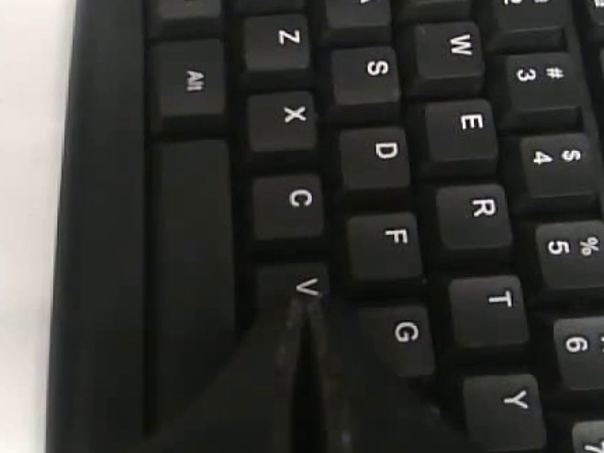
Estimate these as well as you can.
<question>Depth check: is pixel <85, 21> in front of pixel <259, 372> from the camera's point of view?
A. Yes
B. No</question>
<answer>B.</answer>
<question>Next, the distance between pixel <481, 367> and pixel <111, 104>.
A. 0.10 metres
B. 0.16 metres
C. 0.06 metres
D. 0.03 metres</question>
<answer>A.</answer>
<question>How far does pixel <232, 250> lie from the point of view of this shot?
A. 0.14 metres
B. 0.08 metres</question>
<answer>A.</answer>
<question>Find the distance between pixel <481, 361> and the camera.
A. 0.14 metres
B. 0.07 metres
C. 0.05 metres
D. 0.09 metres</question>
<answer>A.</answer>
<question>How far are pixel <85, 21> and pixel <232, 250> from each other?
A. 0.01 metres
B. 0.07 metres
C. 0.03 metres
D. 0.14 metres</question>
<answer>B.</answer>
<question>Estimate depth: pixel <481, 367>.
A. 0.21 metres
B. 0.32 metres
C. 0.49 metres
D. 0.14 metres</question>
<answer>D.</answer>
<question>Work out how far pixel <540, 37> is from the camera's viewpoint.
A. 0.15 metres
B. 0.32 metres
C. 0.22 metres</question>
<answer>A.</answer>
